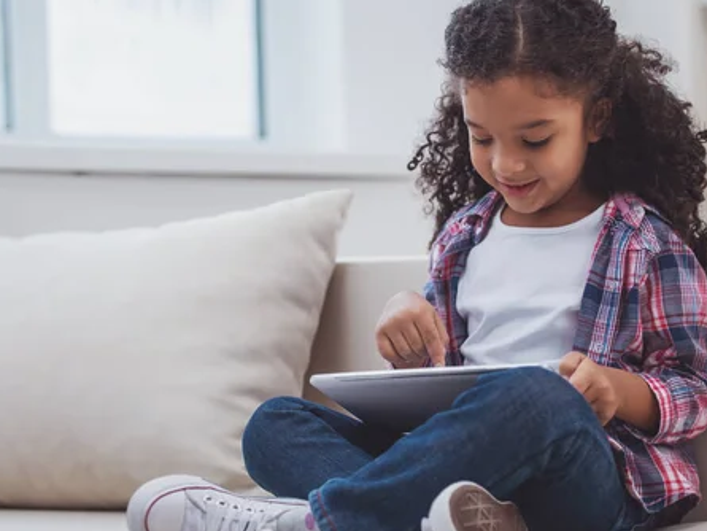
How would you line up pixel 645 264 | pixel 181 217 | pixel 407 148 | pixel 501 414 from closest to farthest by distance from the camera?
1. pixel 501 414
2. pixel 645 264
3. pixel 181 217
4. pixel 407 148

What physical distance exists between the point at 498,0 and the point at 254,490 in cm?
65

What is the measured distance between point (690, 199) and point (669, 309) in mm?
204

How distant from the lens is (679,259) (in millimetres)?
2325

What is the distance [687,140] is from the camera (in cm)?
250

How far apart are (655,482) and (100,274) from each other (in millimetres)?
864

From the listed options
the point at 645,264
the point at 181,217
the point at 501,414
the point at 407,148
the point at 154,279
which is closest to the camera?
the point at 501,414

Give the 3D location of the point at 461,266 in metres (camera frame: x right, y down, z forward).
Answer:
(0.12, 0.00, 2.58)

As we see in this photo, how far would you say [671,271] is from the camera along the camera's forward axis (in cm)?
232

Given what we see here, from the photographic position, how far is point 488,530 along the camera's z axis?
1.92 m

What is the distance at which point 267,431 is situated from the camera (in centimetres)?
233

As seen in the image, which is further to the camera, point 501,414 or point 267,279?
point 267,279

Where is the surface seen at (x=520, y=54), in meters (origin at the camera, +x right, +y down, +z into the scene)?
(0.17, -0.21, 2.34)

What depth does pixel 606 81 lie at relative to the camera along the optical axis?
243 centimetres

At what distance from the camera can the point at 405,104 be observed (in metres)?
4.40

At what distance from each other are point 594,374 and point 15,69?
7.13 feet

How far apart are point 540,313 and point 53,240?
0.78 m

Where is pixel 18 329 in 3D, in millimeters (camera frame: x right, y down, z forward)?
(-397, 76, 2746)

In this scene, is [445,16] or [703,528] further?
[445,16]

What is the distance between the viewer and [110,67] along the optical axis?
170 inches

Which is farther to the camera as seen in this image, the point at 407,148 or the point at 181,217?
the point at 407,148

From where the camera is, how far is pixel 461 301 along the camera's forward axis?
100 inches

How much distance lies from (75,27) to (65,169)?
0.96 meters
